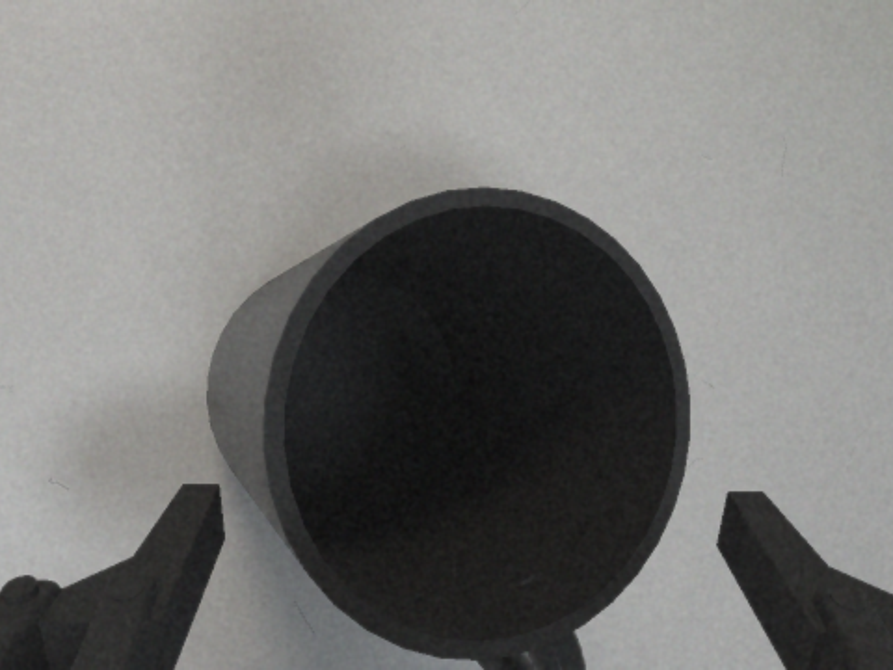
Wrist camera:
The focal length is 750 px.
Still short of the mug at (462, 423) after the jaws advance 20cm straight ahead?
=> no
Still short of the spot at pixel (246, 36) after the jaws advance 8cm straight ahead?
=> yes
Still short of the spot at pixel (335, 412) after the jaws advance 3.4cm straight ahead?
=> yes
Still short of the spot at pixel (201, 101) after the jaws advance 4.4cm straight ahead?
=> yes
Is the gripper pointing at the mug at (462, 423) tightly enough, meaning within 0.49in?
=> no
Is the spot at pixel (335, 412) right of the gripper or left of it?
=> left
